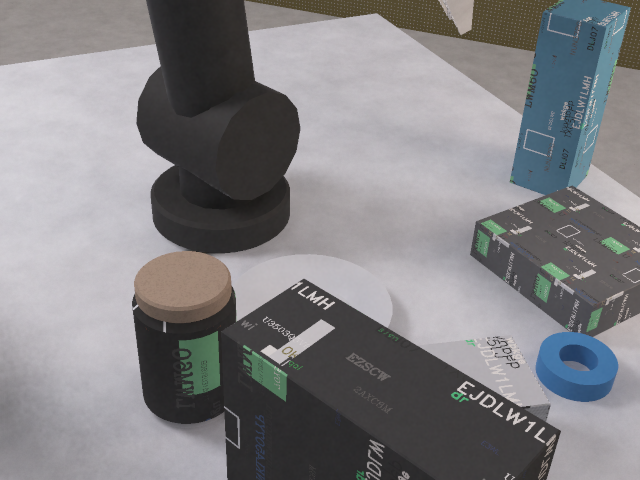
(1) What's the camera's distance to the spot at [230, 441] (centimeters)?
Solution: Around 46.3 centimeters.
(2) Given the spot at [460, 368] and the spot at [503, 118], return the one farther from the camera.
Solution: The spot at [503, 118].
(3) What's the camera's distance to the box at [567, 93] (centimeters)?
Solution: Around 86.3 centimeters.
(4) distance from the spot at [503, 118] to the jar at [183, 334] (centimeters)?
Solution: Around 64.6 centimeters.
